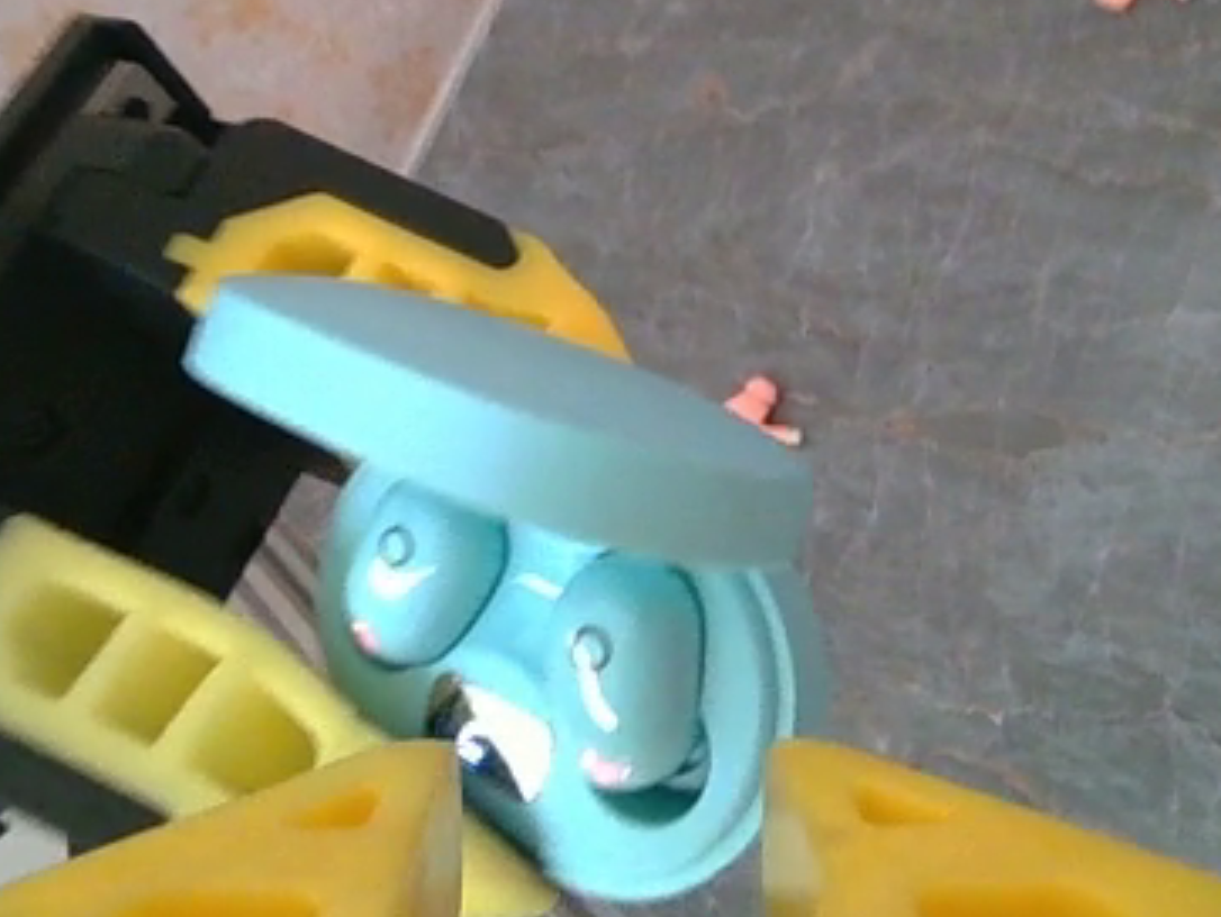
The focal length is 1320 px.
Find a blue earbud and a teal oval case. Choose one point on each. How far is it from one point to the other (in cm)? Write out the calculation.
Blue earbud: at (430, 561), depth ≈ 13.2 cm
Teal oval case: at (564, 588), depth ≈ 12.8 cm
Gap across the image ≈ 1.4 cm
Depth gap = 13.2 - 12.8 = 0.4 cm
Straight-line distance = √(gap across the image² + depth gap²) = √(1.4² + 0.4²) = 1.5 cm
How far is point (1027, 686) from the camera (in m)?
0.380
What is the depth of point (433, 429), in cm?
9.7
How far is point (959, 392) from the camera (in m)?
0.425
